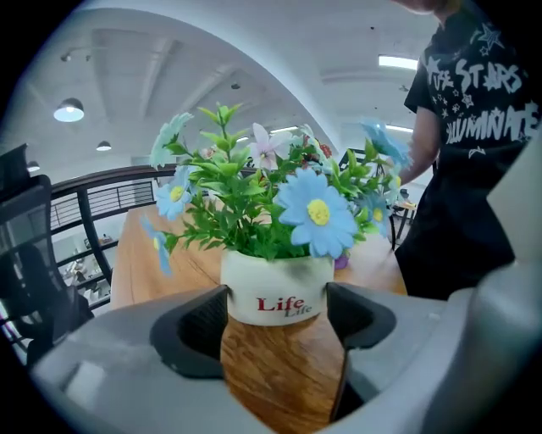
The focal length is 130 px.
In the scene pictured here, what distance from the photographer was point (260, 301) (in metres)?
0.107

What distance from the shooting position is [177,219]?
1.221 ft

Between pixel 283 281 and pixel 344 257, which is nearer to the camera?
pixel 283 281

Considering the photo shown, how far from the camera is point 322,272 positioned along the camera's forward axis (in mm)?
111

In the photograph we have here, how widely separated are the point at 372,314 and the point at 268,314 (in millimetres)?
93

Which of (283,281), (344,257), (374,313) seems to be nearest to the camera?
(374,313)

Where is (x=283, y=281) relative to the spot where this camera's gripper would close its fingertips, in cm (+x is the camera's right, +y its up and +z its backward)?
(0.0, -0.1, 0.5)

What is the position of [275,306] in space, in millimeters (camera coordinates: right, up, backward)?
(2, -82, -107)

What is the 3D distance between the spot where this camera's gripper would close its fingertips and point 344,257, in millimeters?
142

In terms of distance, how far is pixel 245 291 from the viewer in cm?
10.8

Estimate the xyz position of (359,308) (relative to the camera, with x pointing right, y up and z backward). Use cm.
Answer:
(5.7, -5.9, -6.5)

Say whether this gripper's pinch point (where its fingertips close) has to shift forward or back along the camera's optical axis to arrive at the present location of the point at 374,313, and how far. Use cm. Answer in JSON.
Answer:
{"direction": "back", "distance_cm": 5.7}

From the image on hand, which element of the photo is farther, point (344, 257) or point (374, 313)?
point (344, 257)

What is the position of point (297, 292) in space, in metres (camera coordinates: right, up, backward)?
(0.022, -0.067, -0.106)

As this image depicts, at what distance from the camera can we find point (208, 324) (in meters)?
0.070

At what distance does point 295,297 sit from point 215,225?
0.103 m

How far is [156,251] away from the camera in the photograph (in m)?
0.207

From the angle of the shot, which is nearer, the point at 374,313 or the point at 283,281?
the point at 374,313

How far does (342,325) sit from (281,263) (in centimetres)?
7.3

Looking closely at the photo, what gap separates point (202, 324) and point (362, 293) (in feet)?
0.371

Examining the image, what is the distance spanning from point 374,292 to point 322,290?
5.3 cm

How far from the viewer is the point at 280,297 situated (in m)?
0.106

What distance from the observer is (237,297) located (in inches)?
4.37

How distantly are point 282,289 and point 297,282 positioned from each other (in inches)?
0.58

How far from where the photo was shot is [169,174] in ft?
2.039

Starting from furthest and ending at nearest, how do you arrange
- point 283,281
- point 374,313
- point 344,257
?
point 344,257, point 283,281, point 374,313
